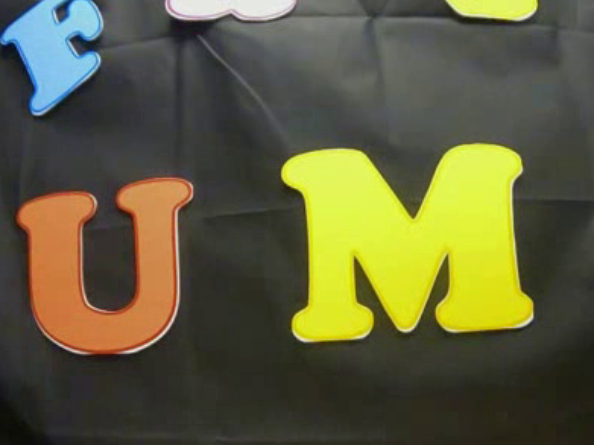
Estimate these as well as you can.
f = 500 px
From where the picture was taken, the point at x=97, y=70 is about 734 mm away.
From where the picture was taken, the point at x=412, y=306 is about 605 mm away.
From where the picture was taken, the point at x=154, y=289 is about 649 mm away.
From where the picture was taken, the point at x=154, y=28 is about 742 mm away.
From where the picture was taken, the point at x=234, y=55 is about 708 mm away.
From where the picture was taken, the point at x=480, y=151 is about 631 mm away.
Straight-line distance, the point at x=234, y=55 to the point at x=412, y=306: 493 mm.
